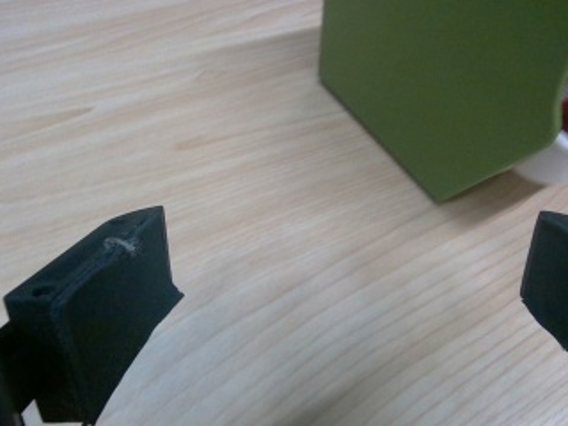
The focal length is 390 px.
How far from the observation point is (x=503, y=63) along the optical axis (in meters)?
0.126

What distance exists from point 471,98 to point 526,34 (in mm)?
31

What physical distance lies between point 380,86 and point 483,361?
0.134 meters

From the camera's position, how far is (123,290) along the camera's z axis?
0.076 meters

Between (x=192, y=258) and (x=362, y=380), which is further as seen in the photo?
(x=192, y=258)

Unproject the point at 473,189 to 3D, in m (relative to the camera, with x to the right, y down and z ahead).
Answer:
(0.099, -0.013, 0.195)

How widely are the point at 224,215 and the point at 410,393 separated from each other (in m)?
0.109

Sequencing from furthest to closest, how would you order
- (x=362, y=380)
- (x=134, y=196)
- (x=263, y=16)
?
(x=263, y=16) > (x=134, y=196) > (x=362, y=380)

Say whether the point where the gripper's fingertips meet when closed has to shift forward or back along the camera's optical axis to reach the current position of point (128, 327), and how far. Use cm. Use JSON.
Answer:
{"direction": "back", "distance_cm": 3.4}

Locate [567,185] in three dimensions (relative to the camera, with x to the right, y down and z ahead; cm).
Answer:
(15.2, -1.5, 19.6)

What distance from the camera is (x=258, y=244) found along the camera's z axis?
174 millimetres

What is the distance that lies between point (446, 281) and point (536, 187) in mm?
84

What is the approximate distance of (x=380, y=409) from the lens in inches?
5.21

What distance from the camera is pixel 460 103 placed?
149 mm

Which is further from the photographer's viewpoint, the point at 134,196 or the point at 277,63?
the point at 277,63

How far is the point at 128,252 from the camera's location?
7.7 cm

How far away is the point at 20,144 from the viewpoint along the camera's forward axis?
0.694 feet

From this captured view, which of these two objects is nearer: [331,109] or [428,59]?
[428,59]

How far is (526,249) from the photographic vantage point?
172mm

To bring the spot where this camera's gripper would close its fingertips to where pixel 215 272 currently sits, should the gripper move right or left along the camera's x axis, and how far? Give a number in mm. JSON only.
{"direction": "left", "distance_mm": 47}

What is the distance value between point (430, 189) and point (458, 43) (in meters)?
0.070

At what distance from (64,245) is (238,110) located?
0.117 metres

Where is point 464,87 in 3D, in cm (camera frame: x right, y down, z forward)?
(7.0, -4.9, 14.5)

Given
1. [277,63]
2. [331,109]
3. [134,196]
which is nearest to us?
[134,196]

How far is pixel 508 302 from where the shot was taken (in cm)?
15.6

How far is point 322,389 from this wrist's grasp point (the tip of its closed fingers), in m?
0.062

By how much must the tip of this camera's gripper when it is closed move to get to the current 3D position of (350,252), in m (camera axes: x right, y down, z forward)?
(0.012, 0.011, 0.060)
